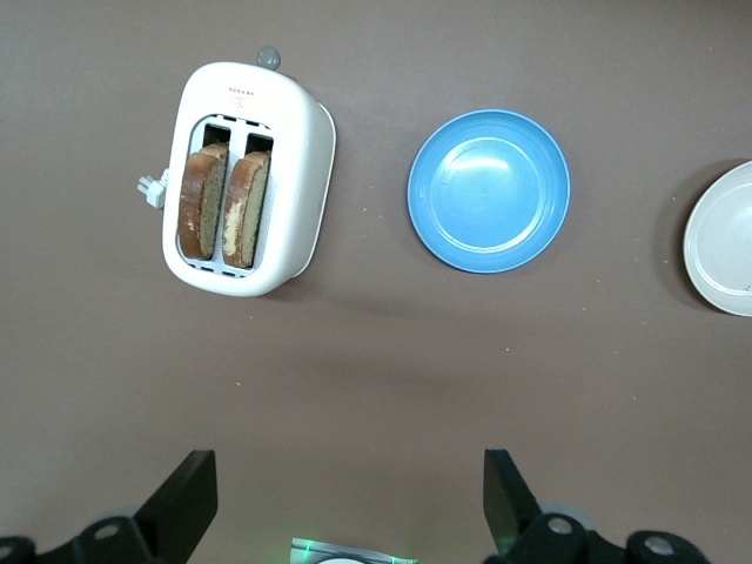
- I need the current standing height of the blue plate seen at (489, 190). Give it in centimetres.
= 2.0
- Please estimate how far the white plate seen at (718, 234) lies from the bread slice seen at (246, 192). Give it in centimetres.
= 56.4
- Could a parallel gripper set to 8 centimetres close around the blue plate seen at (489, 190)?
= no
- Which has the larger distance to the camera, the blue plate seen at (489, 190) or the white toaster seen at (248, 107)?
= blue plate
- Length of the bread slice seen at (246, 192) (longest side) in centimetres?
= 10.5
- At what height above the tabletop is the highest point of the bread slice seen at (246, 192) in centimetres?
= 21.2
